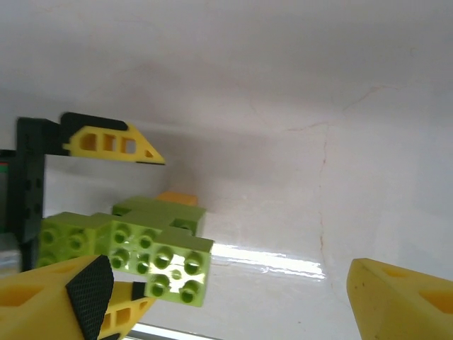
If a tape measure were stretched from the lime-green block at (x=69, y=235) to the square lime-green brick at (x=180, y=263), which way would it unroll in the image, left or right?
right
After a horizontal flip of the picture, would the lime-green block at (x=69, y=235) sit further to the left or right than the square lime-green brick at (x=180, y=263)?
right
